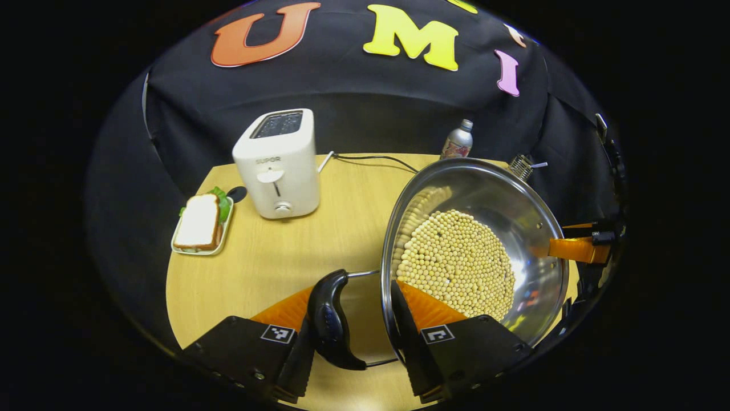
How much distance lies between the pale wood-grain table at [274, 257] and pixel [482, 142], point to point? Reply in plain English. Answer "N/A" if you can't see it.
Straight line: 84.9 cm.
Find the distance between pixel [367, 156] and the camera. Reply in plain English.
About 47.7 cm.
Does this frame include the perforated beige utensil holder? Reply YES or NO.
NO
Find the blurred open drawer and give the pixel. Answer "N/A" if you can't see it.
N/A
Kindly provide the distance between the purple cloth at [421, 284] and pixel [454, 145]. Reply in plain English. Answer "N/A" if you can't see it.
N/A
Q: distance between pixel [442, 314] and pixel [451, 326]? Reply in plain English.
Estimated: 1.9 cm.
